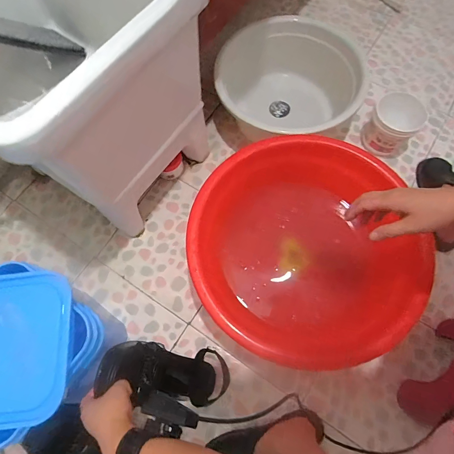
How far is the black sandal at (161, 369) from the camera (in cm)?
54.7
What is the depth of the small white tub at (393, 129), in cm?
80.7
